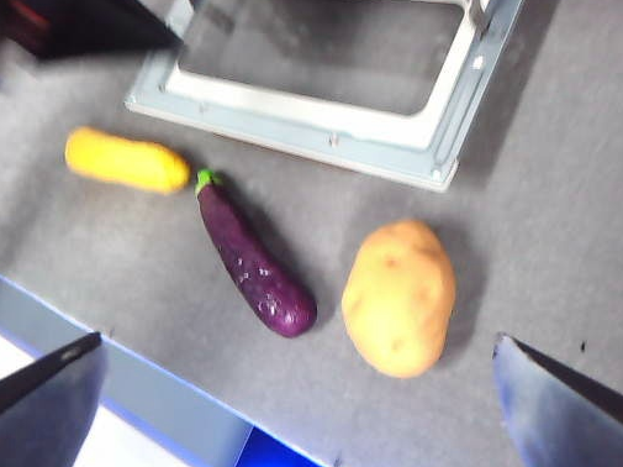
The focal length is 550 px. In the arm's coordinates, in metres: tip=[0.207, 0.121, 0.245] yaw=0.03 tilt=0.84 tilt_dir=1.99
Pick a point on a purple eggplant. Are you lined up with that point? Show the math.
Purple eggplant: at (276, 297)
Spot straight below the gripper: (448, 420)
Error right in the picture ≈ -0.100 m
Error up in the picture ≈ 0.077 m
Picture right, in the arm's axes = (cos(yaw), sin(yaw)) = (cos(0.03), sin(0.03)) = (1.000, 0.030)
Picture up, in the arm's axes = (-sin(yaw), cos(yaw)) = (-0.030, 1.000)
Move = error right × picture right + error up × picture up = -0.100 × (1.000, 0.030) + 0.077 × (-0.030, 1.000) = (-0.102, 0.074) m
New position = tip + move = (0.207, 0.121) + (-0.102, 0.074) = (0.105, 0.195) m
Length of the move = √((-0.102)² + 0.074²) = 0.126 m
Lined up (within 0.02 m)? 0.126 ≥ 0.02, so no
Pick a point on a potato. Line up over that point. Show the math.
Potato: at (400, 290)
Spot straight below the gripper: (448, 420)
Error right in the picture ≈ -0.011 m
Error up in the picture ≈ 0.065 m
Picture right, in the arm's axes = (cos(yaw), sin(yaw)) = (cos(0.03), sin(0.03)) = (1.000, 0.030)
Picture up, in the arm's axes = (-sin(yaw), cos(yaw)) = (-0.030, 1.000)
Move = error right × picture right + error up × picture up = -0.011 × (1.000, 0.030) + 0.065 × (-0.030, 1.000) = (-0.013, 0.065) m
New position = tip + move = (0.207, 0.121) + (-0.013, 0.065) = (0.194, 0.186) m
Length of the move = √((-0.013)² + 0.065²) = 0.066 m
Lined up to begin with (within 0.02 m)? 0.066 ≥ 0.02, so no
